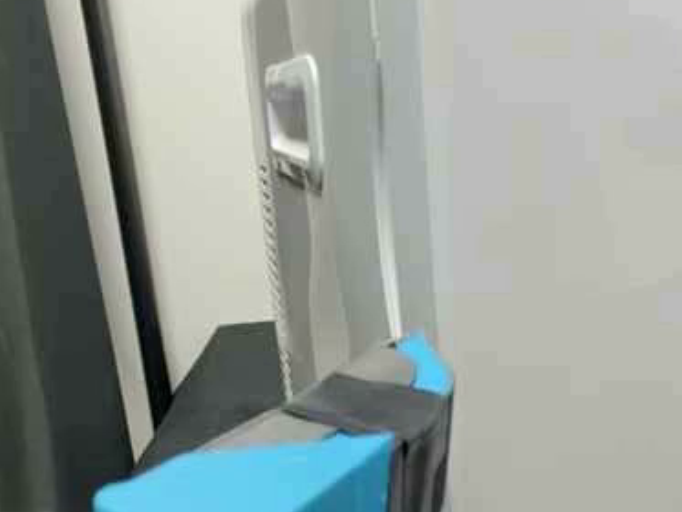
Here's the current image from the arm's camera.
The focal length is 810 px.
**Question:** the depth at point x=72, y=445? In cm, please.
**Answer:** 106.8 cm

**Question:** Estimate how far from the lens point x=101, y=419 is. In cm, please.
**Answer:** 111.9 cm

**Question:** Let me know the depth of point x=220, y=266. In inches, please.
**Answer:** 45.6 in

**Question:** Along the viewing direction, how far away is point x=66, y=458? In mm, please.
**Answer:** 1061 mm

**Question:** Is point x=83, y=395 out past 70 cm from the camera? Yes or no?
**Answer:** Yes

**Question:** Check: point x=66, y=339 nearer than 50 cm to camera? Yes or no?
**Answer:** No

